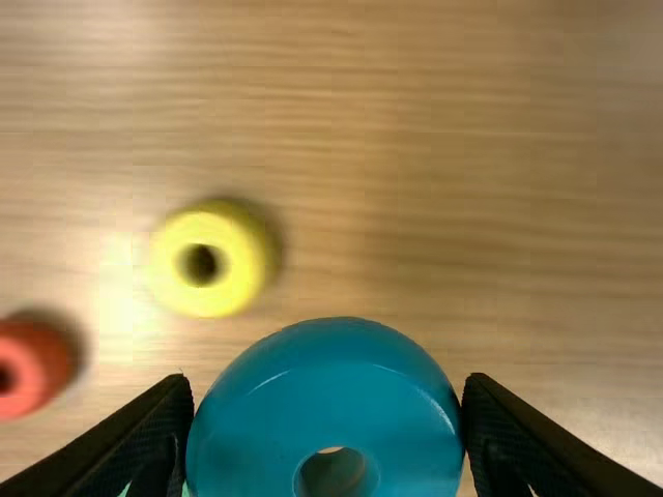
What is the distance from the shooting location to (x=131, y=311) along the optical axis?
0.184 meters

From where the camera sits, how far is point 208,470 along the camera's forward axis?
80 millimetres

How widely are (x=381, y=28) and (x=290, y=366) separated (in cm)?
14.5

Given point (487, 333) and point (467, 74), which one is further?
point (487, 333)

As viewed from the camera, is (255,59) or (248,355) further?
(255,59)

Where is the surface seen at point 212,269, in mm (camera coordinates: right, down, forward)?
(-47, 8, 169)

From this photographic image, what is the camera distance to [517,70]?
0.167 metres

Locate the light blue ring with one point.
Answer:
(325,400)

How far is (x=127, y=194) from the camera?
6.89 inches

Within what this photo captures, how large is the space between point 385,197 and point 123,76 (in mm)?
121

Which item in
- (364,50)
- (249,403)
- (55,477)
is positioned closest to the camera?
(55,477)

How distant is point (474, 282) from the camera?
183 mm

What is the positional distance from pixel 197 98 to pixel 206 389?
133 millimetres

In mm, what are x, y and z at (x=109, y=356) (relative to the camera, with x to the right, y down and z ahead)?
(-102, 50, 188)

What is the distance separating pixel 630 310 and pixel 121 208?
237 millimetres

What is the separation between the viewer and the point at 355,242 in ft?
0.588

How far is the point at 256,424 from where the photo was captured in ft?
0.257

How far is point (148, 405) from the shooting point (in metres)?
0.076
